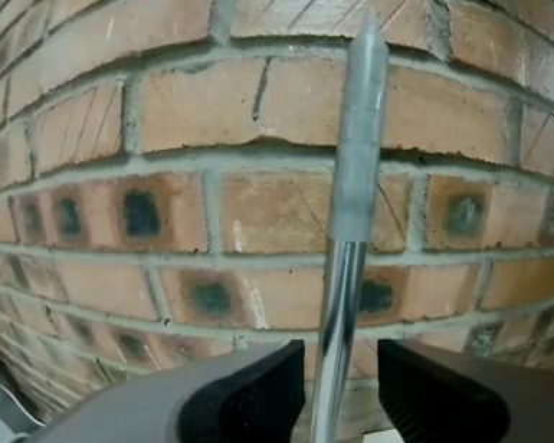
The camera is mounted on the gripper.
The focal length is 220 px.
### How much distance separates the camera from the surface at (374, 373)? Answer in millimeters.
144 mm.

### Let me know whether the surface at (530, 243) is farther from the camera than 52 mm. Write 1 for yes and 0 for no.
1

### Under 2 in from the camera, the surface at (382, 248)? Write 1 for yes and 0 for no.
0

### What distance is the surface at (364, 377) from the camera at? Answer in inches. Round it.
6 in.

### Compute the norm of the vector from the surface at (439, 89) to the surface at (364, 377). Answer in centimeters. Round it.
22 cm.

